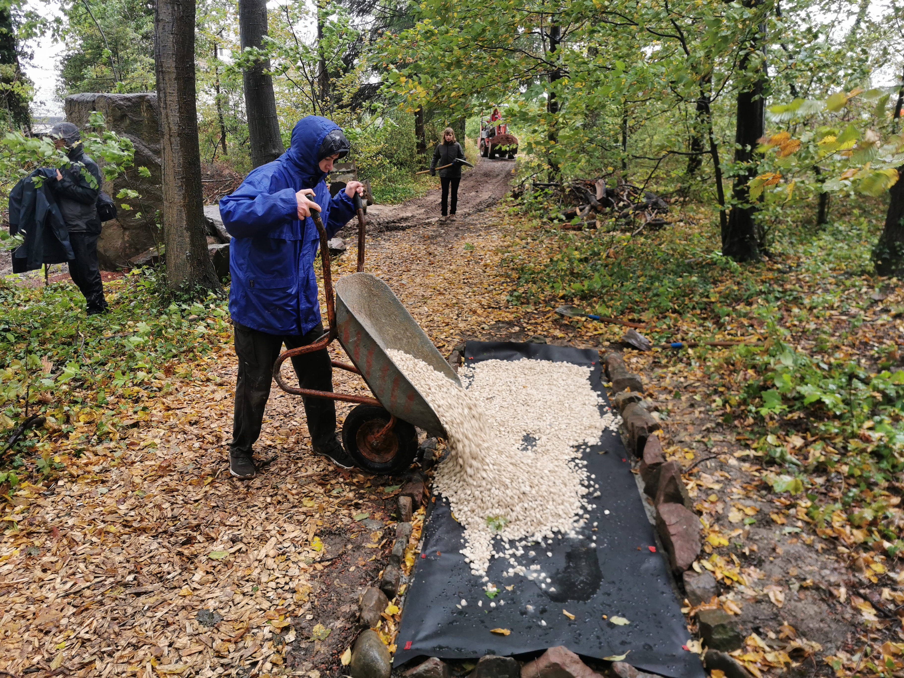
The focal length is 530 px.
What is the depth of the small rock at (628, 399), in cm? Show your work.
Edge pixels: (615, 407), (639, 393)
Real size ≈ 21.1 cm
Size in the image = √((639 − 615)² + (407 − 393)²) = 28 px
Depth = focal length × real size ÷ size in the image = 530 × 21.1 ÷ 28 = 399.4 cm
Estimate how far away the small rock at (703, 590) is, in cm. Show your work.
Edge pixels: (684, 588), (718, 588)
Real size ≈ 15.4 cm
Size in the image = 718 − 684 = 34 px
Depth = focal length × real size ÷ size in the image = 530 × 15.4 ÷ 34 = 240.1 cm
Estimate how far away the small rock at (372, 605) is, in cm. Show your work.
Edge pixels: (381, 590), (361, 626)
Real size ≈ 18.0 cm
Size in the image = √((381 − 361)² + (626 − 590)²) = 41 px
Depth = focal length × real size ÷ size in the image = 530 × 18.0 ÷ 41 = 232.7 cm
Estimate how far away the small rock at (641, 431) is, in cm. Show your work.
Edge pixels: (654, 418), (632, 452)
Real size ≈ 27.2 cm
Size in the image = √((654 − 632)² + (452 − 418)²) = 40 px
Depth = focal length × real size ÷ size in the image = 530 × 27.2 ÷ 40 = 360.4 cm
